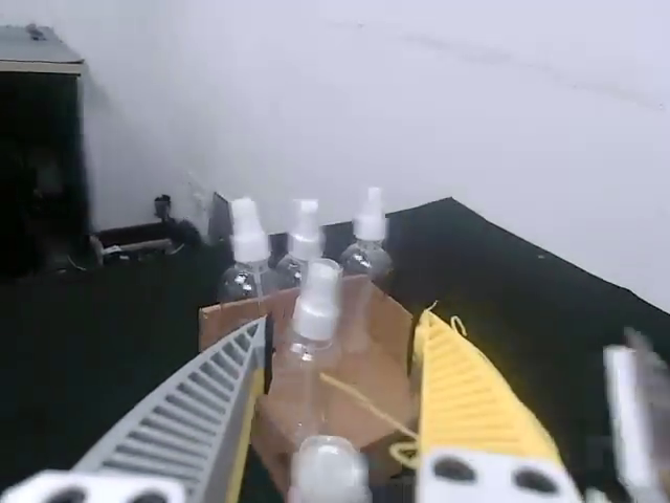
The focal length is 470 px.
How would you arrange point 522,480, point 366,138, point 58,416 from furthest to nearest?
1. point 366,138
2. point 58,416
3. point 522,480

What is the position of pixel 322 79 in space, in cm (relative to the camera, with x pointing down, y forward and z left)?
(-31.1, 89.9, -0.1)

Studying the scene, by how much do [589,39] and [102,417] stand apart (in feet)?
1.978

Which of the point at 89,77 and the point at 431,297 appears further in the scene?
the point at 89,77

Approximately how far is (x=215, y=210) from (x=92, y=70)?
24.30 inches

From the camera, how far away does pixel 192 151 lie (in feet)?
4.618

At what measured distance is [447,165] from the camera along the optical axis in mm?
720

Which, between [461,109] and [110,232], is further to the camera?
[110,232]

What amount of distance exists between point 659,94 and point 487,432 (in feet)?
1.832

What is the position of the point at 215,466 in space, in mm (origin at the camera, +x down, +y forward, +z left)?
(38, 81, 18)

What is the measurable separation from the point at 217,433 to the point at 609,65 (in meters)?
0.596

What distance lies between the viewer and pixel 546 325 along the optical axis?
19.97 inches

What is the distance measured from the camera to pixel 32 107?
134.9 cm

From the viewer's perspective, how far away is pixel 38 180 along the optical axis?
1523 millimetres

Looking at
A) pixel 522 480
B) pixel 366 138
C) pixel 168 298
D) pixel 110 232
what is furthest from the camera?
pixel 110 232

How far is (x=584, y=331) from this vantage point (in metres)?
0.508

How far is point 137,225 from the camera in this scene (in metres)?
1.633

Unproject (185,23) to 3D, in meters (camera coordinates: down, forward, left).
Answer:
(-0.578, 1.251, 0.358)

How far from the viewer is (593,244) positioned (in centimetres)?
58.1

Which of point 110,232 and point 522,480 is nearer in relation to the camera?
point 522,480

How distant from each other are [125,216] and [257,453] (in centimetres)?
152.6

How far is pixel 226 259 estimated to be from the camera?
0.507 meters

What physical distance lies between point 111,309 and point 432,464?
39.1 cm
